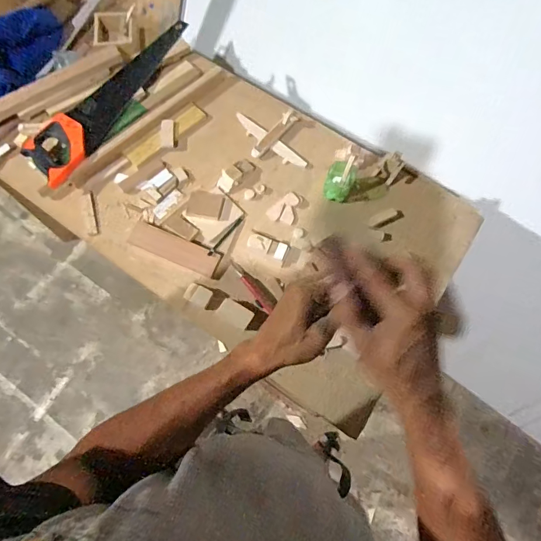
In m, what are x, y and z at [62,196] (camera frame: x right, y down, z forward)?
(-0.447, -0.158, 0.769)

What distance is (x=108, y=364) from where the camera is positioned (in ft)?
4.680

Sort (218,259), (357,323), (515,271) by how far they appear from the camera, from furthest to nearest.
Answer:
(515,271) > (218,259) > (357,323)

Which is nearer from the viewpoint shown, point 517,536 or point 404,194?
point 404,194

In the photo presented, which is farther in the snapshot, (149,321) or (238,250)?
(149,321)

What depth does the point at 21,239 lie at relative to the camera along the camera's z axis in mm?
1560

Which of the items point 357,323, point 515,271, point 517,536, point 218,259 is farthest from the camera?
point 517,536

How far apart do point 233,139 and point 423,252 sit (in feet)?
1.574

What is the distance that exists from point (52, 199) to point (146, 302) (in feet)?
2.501

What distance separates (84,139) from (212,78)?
0.334 meters

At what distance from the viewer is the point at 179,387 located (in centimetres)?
40.4

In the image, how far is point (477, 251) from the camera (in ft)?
3.964

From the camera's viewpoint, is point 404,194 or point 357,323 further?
point 404,194

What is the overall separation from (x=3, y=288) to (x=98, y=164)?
107.9 cm

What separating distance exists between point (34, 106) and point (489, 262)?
1.328 m

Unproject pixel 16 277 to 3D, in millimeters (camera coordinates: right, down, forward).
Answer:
(-1093, 29, 1538)

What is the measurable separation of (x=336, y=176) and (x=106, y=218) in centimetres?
49.6

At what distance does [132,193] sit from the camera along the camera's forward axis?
0.785 meters

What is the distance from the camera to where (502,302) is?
48.82 inches

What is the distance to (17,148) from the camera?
79.0cm

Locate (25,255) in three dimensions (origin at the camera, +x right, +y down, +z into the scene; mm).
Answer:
(-1077, -68, 1569)

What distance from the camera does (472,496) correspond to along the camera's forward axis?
324 millimetres

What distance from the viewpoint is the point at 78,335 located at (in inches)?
56.97
